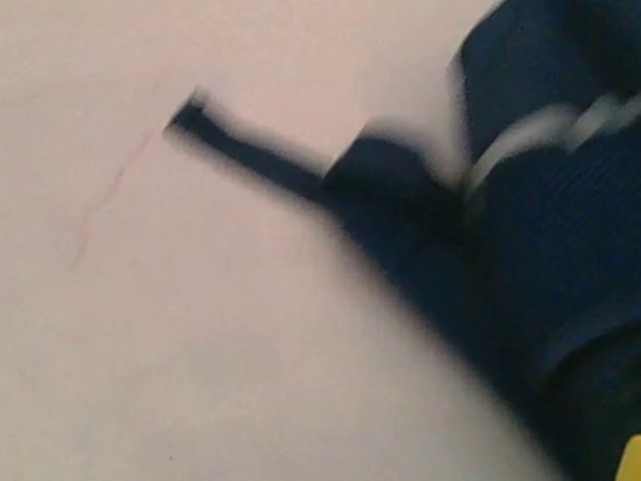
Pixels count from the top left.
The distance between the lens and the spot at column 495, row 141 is 0.257 m.
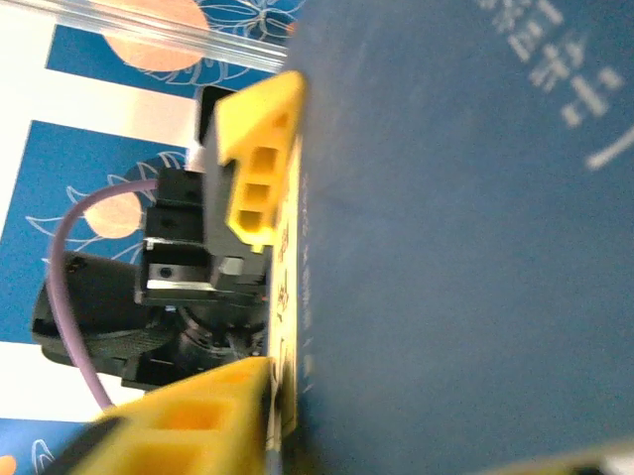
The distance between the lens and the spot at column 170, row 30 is 0.792 m.
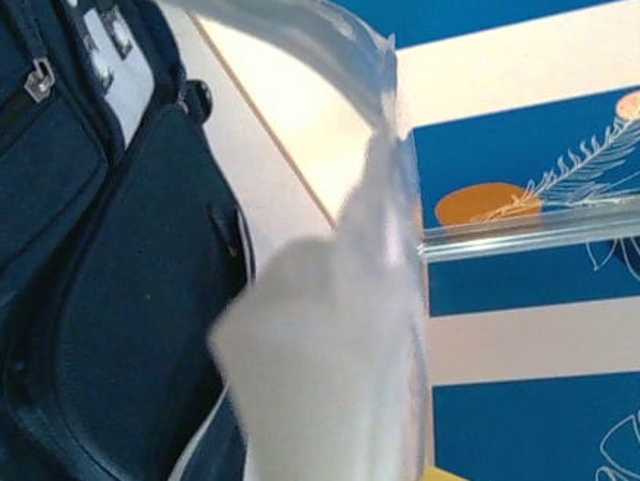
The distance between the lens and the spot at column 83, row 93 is 0.270 m.
